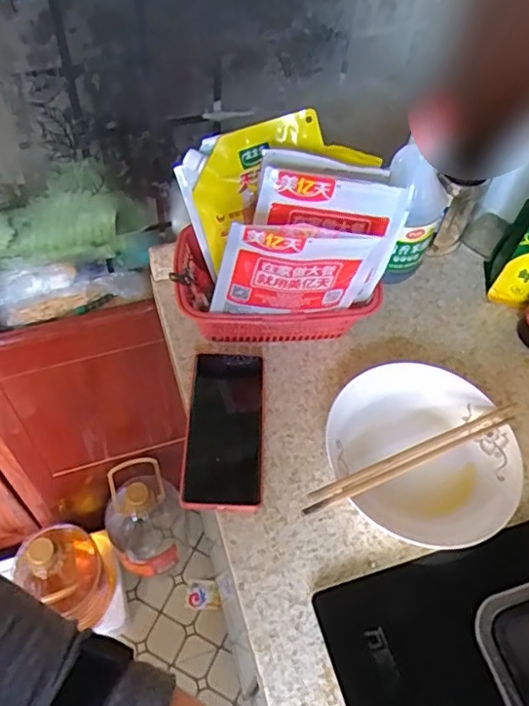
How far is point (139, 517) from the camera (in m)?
1.072
